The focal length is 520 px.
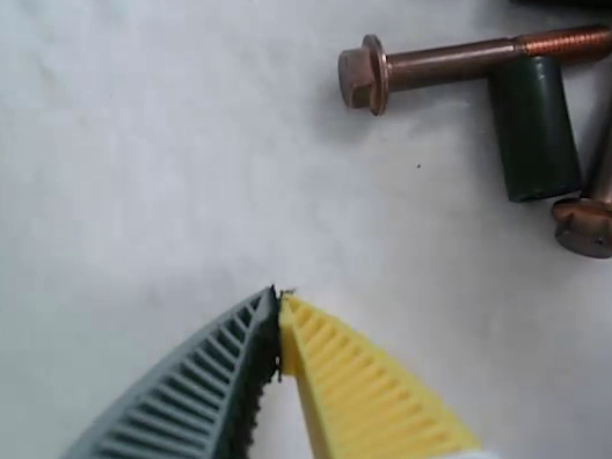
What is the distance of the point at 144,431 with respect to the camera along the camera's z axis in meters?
0.092

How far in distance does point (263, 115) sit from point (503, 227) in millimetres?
80

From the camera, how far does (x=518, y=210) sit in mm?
154

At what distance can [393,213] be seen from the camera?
15.5cm

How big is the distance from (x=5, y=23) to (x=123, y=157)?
63 mm

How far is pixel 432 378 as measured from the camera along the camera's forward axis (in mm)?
147

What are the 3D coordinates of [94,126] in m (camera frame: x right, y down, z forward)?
(-0.066, -0.032, 0.166)

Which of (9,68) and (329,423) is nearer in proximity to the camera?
(329,423)

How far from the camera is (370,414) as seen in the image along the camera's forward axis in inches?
3.68

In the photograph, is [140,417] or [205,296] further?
[205,296]

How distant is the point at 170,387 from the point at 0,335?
0.087 m

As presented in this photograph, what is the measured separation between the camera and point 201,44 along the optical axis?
0.549 ft

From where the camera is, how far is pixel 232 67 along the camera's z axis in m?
0.165

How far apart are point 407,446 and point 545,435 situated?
7.6cm

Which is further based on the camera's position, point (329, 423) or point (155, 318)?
point (155, 318)

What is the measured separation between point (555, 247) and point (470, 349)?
0.039 m

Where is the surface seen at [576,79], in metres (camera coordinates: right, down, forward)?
(0.082, -0.046, 0.157)

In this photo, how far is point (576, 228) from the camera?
14.1 centimetres

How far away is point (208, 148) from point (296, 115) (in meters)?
0.029

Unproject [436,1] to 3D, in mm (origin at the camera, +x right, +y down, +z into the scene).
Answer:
(41, -72, 164)

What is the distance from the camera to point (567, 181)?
143 mm
